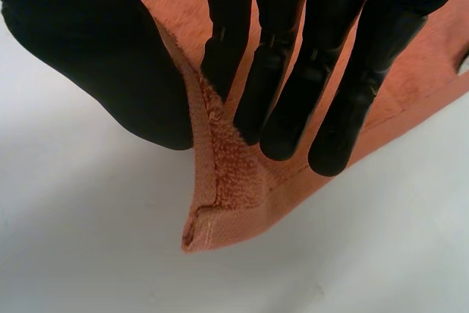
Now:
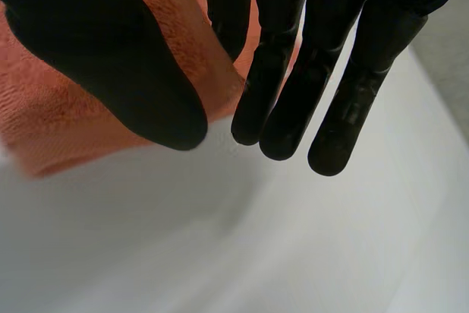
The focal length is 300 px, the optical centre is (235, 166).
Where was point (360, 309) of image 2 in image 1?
out of view
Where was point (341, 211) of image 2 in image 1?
out of view
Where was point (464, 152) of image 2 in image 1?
out of view
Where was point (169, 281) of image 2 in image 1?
[366, 208]
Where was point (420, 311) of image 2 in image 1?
out of view
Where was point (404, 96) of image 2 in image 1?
out of view
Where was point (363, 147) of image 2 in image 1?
out of view
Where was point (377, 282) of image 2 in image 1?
out of view
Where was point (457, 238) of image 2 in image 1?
out of view
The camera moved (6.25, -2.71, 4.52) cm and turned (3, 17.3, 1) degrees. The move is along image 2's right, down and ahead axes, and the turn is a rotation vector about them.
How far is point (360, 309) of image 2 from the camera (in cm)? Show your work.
In image 1: out of view, so can't triangulate
Depth ~ 24.7 cm
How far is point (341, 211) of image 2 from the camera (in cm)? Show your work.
In image 1: out of view, so can't triangulate
Depth ~ 27.0 cm
